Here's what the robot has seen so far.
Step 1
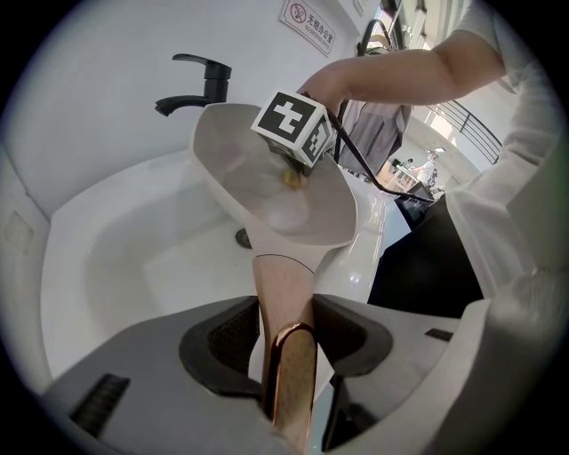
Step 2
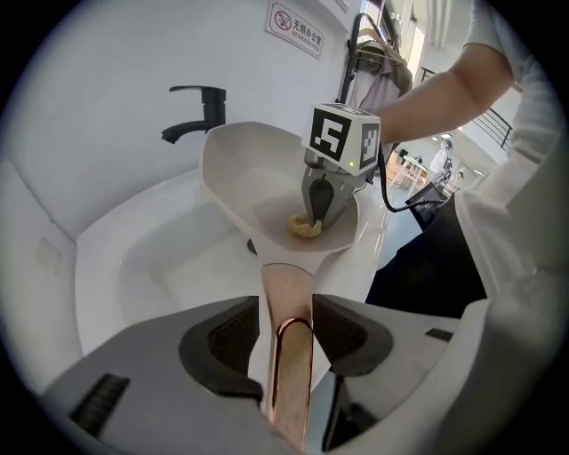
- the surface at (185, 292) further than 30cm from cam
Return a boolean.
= false
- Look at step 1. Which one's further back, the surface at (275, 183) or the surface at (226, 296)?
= surface at (275, 183)
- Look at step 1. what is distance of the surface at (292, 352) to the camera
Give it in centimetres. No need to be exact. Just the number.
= 6
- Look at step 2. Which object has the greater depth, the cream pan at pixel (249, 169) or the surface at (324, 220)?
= cream pan at pixel (249, 169)
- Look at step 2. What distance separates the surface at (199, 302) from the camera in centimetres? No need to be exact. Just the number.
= 14
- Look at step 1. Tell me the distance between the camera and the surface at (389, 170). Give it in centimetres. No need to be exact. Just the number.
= 253
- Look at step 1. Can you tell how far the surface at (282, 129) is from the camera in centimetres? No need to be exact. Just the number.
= 14
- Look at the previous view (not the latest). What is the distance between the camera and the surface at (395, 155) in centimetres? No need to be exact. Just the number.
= 252
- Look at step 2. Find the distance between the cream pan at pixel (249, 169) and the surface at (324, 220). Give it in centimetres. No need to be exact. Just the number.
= 21
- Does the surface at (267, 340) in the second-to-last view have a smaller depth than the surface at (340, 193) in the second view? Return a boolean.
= true
